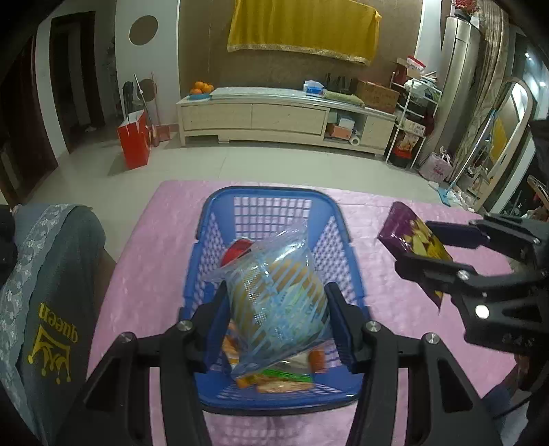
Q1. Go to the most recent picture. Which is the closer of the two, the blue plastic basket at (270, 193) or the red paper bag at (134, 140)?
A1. blue plastic basket

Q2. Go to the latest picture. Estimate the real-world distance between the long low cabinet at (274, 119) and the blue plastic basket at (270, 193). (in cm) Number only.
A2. 130.6

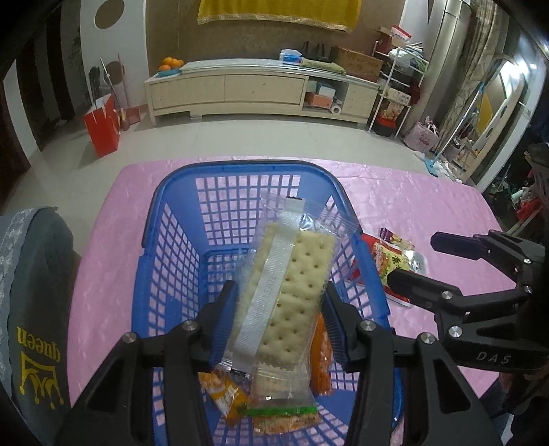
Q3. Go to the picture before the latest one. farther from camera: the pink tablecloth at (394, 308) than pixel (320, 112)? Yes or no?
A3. No.

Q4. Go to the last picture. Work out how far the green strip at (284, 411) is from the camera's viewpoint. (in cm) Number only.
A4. 12.5

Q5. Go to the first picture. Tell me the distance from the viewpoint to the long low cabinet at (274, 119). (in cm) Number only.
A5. 136.0

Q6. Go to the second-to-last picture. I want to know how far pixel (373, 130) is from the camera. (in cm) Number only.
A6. 140.8

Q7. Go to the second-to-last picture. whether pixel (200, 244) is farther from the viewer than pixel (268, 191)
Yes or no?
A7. No.

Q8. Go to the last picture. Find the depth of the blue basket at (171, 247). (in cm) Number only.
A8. 18.0

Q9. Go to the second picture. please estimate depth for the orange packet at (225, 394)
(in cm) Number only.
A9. 14.9

